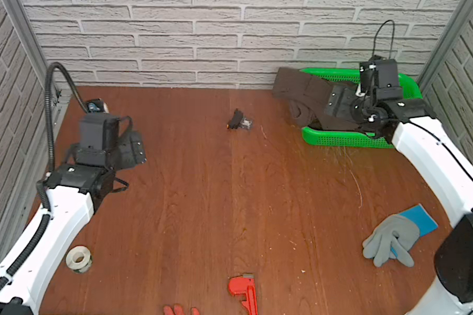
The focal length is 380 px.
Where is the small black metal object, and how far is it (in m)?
(237, 121), 1.147 m
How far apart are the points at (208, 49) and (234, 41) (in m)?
0.08
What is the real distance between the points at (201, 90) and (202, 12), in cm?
28.2
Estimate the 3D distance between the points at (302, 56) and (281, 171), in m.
0.37
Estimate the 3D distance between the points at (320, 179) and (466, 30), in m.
0.58
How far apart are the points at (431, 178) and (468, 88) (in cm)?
63.4
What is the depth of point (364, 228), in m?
0.95
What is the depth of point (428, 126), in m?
0.59
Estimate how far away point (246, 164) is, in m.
1.07
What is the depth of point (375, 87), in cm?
68.9
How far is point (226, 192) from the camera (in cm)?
101.4
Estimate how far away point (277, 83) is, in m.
1.12
